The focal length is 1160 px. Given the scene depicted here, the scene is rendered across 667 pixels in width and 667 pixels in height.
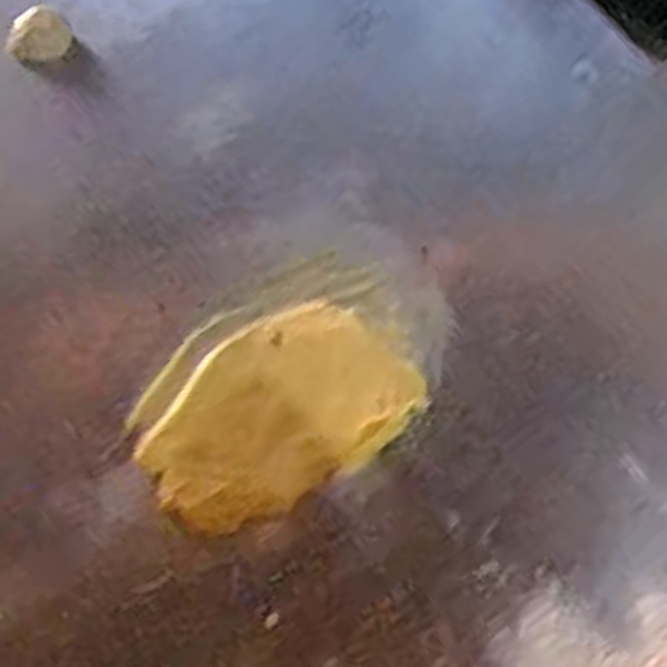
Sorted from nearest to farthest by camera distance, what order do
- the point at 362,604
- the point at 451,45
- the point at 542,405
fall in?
the point at 362,604
the point at 542,405
the point at 451,45

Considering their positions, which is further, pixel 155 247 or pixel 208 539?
pixel 155 247

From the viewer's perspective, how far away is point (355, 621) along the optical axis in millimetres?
565

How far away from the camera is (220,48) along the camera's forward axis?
0.740 meters

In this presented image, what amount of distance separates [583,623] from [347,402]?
0.157 meters

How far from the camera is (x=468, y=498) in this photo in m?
0.595

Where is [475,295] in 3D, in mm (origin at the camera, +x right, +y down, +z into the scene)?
(79, -21, 650)

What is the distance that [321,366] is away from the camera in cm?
61.2

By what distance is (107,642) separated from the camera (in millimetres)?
565

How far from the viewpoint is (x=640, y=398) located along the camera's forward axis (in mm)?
639

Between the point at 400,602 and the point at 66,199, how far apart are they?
30.0 cm

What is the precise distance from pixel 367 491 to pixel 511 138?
0.817 feet

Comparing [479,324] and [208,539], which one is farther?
[479,324]

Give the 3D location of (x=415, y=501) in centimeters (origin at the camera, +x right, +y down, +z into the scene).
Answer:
(4.1, 8.4, 59.1)

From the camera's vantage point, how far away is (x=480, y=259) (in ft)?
2.168

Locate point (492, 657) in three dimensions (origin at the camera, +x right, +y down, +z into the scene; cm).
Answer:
(7.5, 15.2, 56.1)

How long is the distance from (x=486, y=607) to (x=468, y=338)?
14.3cm

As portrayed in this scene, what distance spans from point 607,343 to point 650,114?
0.575 feet

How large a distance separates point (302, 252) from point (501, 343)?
0.401 ft

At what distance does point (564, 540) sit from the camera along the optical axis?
1.945 ft

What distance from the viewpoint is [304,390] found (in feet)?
1.989

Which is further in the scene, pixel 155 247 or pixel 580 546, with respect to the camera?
pixel 155 247

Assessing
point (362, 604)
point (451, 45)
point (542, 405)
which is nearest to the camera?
point (362, 604)
